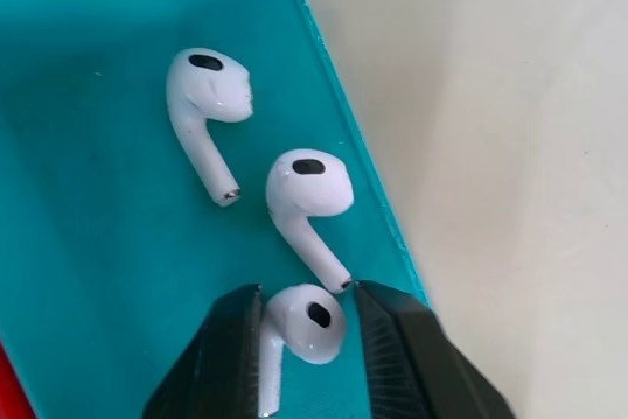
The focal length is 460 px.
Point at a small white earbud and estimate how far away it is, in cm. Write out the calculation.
Position in the image: (207, 84)
Endpoints: (210, 50), (210, 195)
Size in the image = 195 - 50 = 145 px
True size ~ 3.1 cm
Depth = focal length * true size / size in the image = 460 * 3.1 / 145 = 9.8 cm
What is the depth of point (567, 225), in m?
0.114
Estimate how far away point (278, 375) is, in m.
0.103
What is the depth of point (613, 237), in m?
0.115
